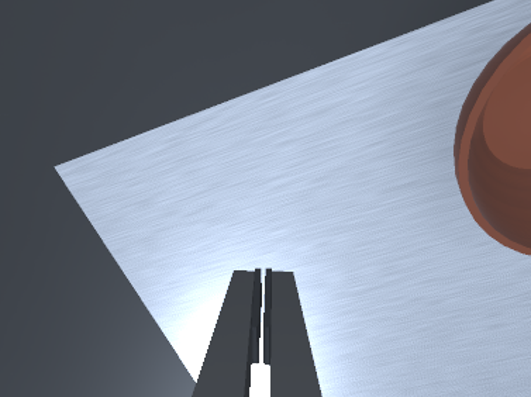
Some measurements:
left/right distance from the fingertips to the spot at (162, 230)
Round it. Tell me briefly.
That's 5 cm left.

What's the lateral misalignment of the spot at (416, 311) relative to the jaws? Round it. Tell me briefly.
8 cm right, approximately.

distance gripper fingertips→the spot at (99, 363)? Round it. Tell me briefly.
Around 19 cm to the spot at (99, 363).

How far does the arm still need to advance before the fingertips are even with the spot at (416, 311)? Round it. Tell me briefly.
Still 8 cm.

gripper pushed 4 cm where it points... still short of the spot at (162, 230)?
Yes.

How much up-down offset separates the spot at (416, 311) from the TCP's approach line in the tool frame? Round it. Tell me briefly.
Go 8 cm down.

